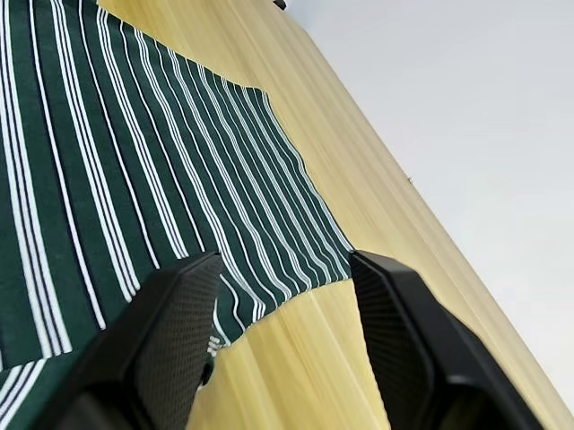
[request] Camera-to-striped cloth at (134, 160) range? Give it in centimetres.
[reply] Its depth is about 18.9 centimetres.
[request] Of the surface at (367, 310) and the surface at (395, 241), which one is farther from the camera?
[reply] Looks like the surface at (395, 241).
[request] distance the striped cloth at (134, 160) and the surface at (405, 210)
Give it in centimetres.
[reply] roughly 49.4 centimetres
[request] 20 centimetres: is the surface at (405, 210) farther than that from the camera? Yes or no?
[reply] Yes
[request] Give me the depth of the surface at (361, 373). Give it in centimetres.
[reply] Somewhere near 22.5 centimetres.
[request] What depth would a depth sensor at the camera report for the surface at (311, 328)? Give it in centimetres.
[reply] The surface at (311, 328) sits about 21.6 centimetres away.
[request] Could you tell me how far apart the surface at (367, 310) and the surface at (311, 328) really are? Give it in centimetres.
[reply] ~14.2 centimetres
[request] The surface at (13, 271) or the surface at (555, 59), which one's closer?
[reply] The surface at (13, 271) is nearer.
